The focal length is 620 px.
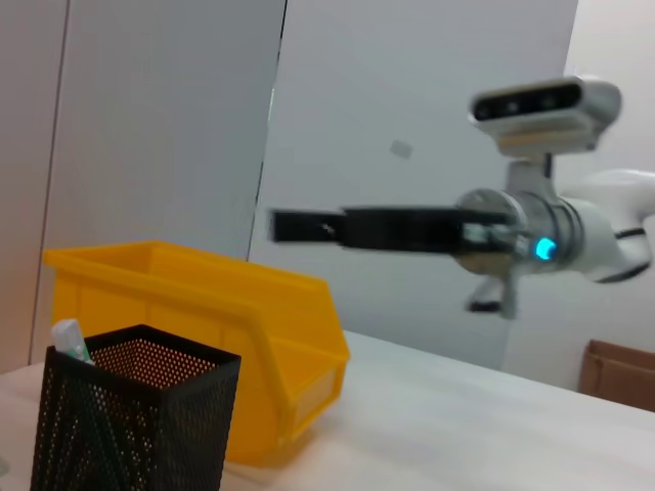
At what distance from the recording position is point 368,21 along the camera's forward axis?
899 mm

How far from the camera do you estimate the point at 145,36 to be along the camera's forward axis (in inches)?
24.85

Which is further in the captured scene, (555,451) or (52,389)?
(555,451)

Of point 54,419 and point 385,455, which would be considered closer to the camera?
point 54,419

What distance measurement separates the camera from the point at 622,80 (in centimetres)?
249.3

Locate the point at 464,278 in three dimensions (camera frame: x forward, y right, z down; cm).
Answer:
(92.6, 21.2, 4.5)

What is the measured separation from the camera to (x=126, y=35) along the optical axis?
605mm

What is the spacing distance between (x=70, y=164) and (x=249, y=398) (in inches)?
11.31

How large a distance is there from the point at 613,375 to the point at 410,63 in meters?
2.00

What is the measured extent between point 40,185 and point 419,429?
40.2 centimetres

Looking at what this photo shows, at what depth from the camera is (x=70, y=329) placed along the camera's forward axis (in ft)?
1.04

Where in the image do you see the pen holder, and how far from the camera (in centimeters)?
[131,420], 29.0 centimeters

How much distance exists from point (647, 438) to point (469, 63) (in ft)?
1.74

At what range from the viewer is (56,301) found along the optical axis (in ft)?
1.60

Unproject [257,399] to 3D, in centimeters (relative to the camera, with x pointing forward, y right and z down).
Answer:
(43.3, -4.4, 10.5)

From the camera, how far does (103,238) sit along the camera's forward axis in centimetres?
63.5

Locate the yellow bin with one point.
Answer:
(215, 339)

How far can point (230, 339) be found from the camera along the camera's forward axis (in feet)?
1.43

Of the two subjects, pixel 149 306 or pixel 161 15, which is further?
pixel 161 15
